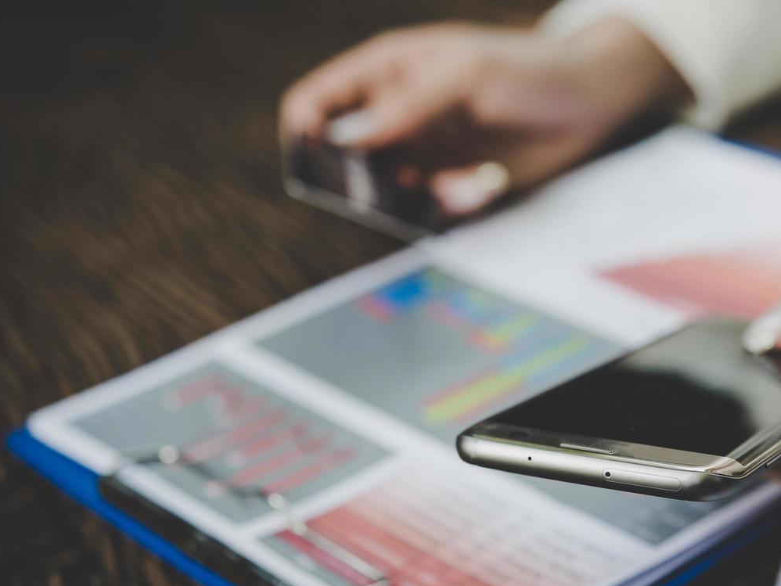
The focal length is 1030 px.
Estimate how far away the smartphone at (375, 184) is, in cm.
65.2
